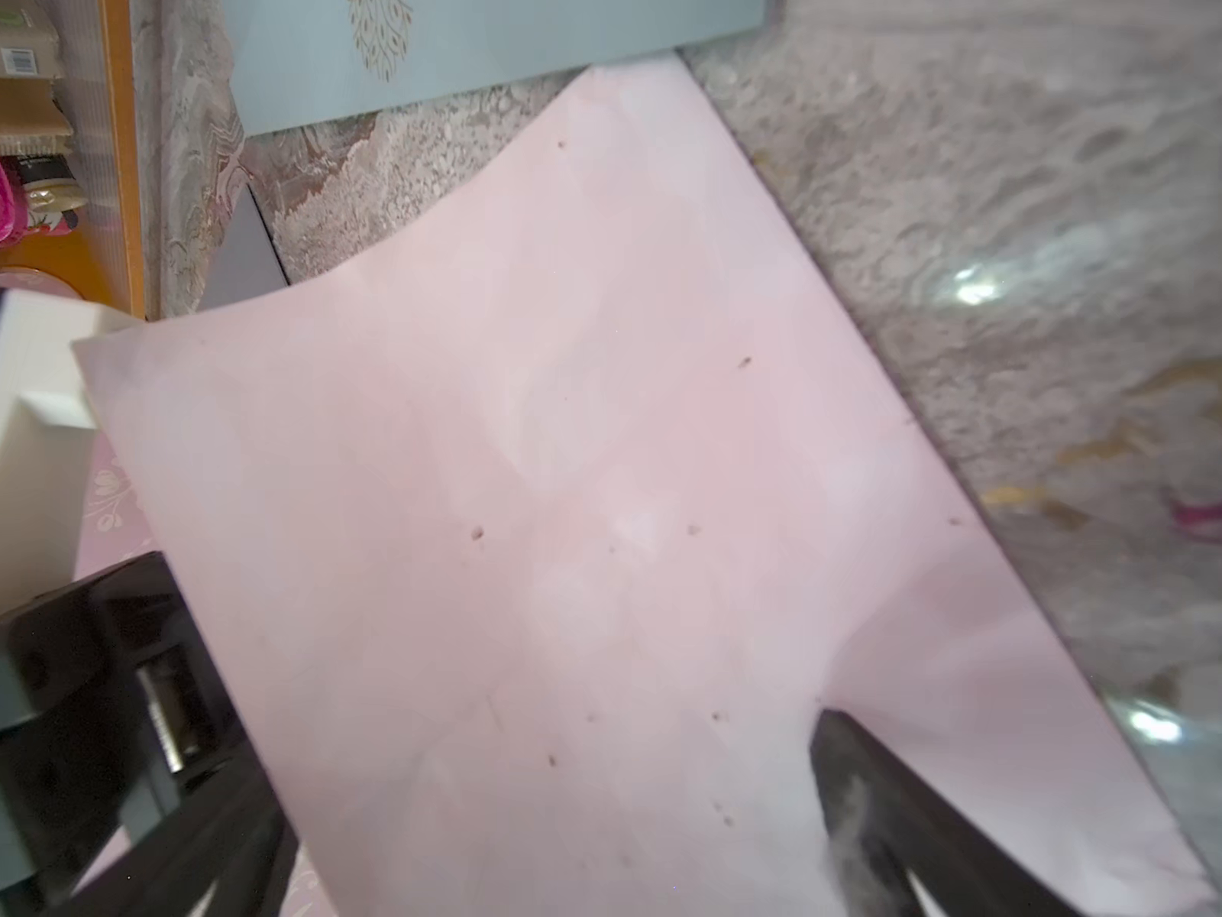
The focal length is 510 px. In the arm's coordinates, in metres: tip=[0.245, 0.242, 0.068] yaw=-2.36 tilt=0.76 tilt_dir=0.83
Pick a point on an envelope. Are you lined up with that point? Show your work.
Envelope: pixel (515, 377)
Where the gripper would land if lowered vertically: (718, 580)
Error right in the image ~ -0.044 m
Error up in the image ~ 0.048 m
Image right, in the arm's axes = (cos(yaw), sin(yaw)) = (cos(-2.36), sin(-2.36)) = (-0.710, -0.704)
Image up, in the arm's axes = (-sin(yaw), cos(yaw)) = (0.704, -0.710)
Move = error right * image right + error up * image up = -0.044 * (-0.710, -0.704) + 0.048 * (0.704, -0.710) = (0.065, -0.003) m
Goal = tip + move = (0.245, 0.242) + (0.065, -0.003) = (0.310, 0.239) m
Length of the move = sqrt(0.065**2 + (-0.003)**2) = 0.065 m
Lined up (within 0.02 m)? 0.065 >= 0.02, so no
